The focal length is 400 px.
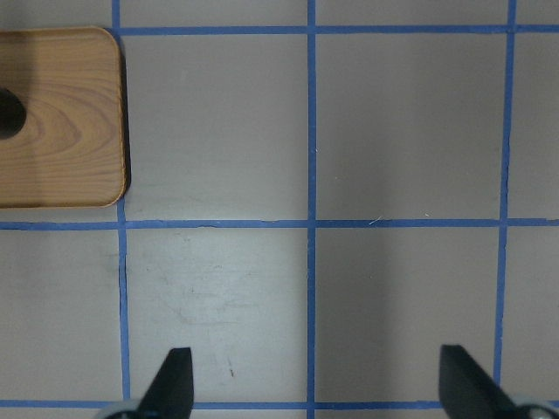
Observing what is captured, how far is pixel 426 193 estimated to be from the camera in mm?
504

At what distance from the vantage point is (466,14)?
1.604 feet

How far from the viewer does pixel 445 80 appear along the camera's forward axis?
0.494m

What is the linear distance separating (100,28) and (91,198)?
206 mm

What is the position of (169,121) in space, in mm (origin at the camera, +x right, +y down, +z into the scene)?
(-141, -108, 501)

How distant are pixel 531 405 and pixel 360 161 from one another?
414mm

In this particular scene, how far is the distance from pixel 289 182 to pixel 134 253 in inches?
8.49

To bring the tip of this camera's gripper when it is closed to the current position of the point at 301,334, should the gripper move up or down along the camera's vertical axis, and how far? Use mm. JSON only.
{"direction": "down", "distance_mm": 103}

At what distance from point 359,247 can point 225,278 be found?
0.570 ft

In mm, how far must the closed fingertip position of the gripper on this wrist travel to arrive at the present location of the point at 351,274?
360

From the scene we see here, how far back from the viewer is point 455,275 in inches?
20.09

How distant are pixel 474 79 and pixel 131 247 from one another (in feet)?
1.558

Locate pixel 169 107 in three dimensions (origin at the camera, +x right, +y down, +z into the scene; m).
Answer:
(-0.141, -0.125, 0.500)

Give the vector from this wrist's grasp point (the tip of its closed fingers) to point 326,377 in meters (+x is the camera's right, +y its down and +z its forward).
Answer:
(0.043, 0.159, 0.360)

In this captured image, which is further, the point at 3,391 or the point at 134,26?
the point at 3,391

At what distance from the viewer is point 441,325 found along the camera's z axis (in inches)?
20.27

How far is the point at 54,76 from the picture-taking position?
49.7cm

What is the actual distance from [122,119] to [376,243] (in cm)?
35.2

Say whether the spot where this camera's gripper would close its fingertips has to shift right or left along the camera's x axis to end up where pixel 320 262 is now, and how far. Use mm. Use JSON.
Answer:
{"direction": "right", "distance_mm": 35}

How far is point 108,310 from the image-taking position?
0.518 meters

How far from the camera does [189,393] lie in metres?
0.142

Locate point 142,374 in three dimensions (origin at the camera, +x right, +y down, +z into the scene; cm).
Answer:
(-18.2, 21.5, 52.3)

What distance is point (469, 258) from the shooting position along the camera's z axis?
20.03 inches
